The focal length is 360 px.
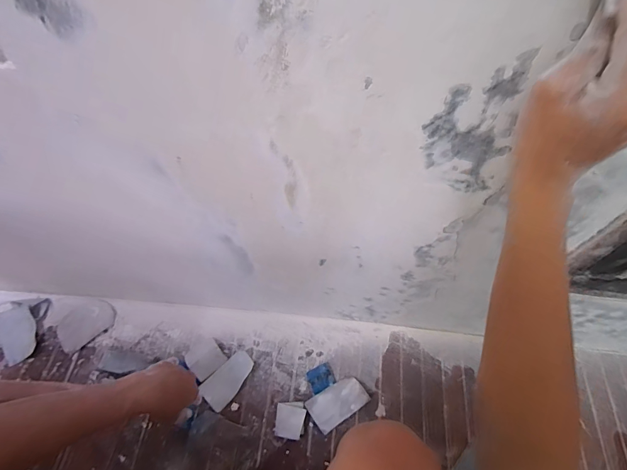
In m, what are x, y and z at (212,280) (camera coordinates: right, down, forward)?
(-0.168, 0.076, 0.618)

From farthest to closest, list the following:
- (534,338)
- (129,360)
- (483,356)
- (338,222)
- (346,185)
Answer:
(129,360)
(338,222)
(346,185)
(483,356)
(534,338)

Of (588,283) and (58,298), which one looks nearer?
(588,283)

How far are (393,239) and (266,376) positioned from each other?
0.39m

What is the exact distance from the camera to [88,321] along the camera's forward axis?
2.282ft

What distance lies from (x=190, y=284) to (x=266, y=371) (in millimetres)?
213

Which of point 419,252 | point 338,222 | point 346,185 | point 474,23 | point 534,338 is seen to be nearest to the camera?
point 474,23

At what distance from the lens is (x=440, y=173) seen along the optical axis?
34.1 cm

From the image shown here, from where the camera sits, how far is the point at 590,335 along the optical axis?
0.67 m

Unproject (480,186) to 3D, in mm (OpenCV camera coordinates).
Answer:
(164, -48, 348)

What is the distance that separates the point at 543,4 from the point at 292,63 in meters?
0.16

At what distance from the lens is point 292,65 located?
264 mm

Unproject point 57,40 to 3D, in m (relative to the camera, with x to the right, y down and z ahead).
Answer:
(-0.183, -0.140, 0.263)

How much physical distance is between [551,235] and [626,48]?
123 mm

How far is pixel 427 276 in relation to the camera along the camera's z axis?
1.736ft

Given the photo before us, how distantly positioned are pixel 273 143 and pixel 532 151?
0.689ft

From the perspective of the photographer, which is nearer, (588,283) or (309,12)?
(309,12)

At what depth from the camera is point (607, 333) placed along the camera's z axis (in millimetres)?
654

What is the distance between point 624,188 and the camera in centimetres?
32.6

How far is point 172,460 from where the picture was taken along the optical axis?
611 mm

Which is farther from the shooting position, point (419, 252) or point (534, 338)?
point (419, 252)

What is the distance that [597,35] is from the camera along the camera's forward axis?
20.0 centimetres

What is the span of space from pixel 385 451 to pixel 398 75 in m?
0.27
